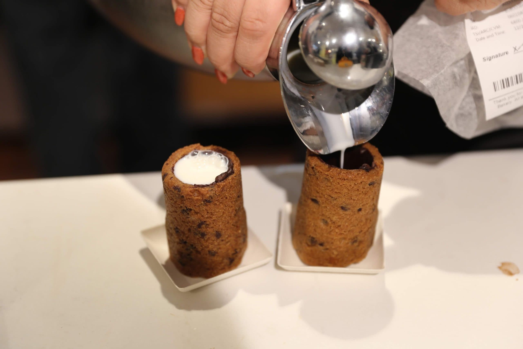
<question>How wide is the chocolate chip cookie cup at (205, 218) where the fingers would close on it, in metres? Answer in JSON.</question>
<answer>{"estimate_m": 0.048}</answer>
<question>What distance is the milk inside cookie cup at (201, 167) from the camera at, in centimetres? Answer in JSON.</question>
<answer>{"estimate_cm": 43.6}</answer>
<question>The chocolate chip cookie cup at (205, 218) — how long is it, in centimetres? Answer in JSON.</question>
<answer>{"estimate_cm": 8.2}</answer>
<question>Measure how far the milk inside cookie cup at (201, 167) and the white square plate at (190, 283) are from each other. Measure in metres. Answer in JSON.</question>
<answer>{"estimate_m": 0.075}</answer>
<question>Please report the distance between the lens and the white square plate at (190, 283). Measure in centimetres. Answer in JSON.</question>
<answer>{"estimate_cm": 44.9}</answer>
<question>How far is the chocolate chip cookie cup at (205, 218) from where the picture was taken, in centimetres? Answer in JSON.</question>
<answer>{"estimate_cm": 42.5}</answer>
